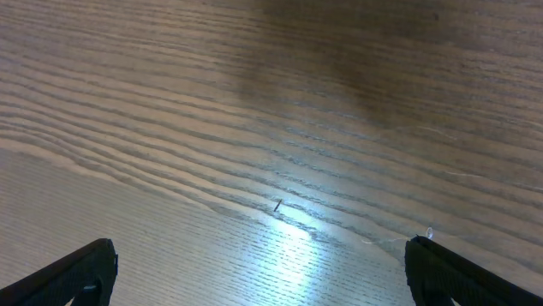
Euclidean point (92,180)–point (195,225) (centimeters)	9.8
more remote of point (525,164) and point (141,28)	point (141,28)
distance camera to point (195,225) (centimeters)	21.7
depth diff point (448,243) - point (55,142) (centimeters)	-5.5
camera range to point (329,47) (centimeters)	17.8
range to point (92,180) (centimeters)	23.2
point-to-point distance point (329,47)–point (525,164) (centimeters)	13.8
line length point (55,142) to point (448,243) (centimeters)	31.2
